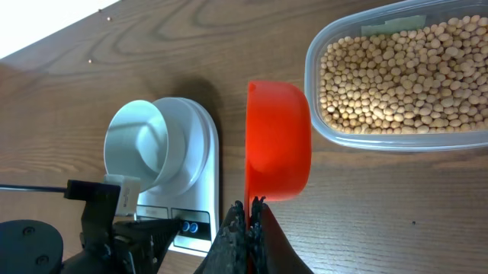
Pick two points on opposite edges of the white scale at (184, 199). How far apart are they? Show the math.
Real span ≈ 21.4 cm
Opposite edges: (172, 250), (195, 102)
Apparent span = √((195 − 172)² + (250 − 102)²) = 150 px
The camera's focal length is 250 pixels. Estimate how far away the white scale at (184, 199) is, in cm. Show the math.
Distance from the camera = focal length × real span / apparent span = 250 × 21.4 / 150 = 35.7 cm
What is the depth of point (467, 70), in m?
0.190
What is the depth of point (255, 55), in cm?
34.0
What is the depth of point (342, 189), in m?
0.270
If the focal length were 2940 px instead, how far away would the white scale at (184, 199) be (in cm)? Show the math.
Distance from the camera = focal length × real span / apparent span = 2940 × 21.4 / 150 = 419.4 cm
